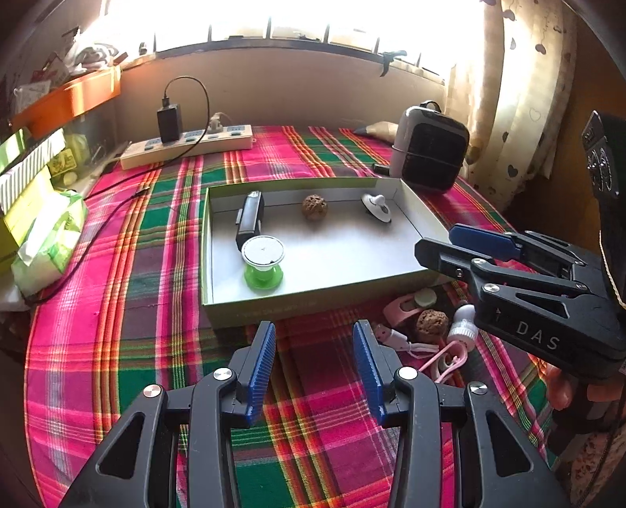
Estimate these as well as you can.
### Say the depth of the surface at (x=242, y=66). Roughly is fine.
about 0.42 m

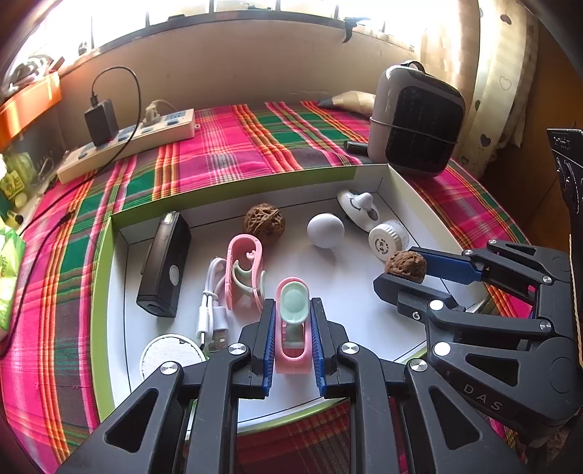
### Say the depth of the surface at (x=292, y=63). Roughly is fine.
about 0.37 m

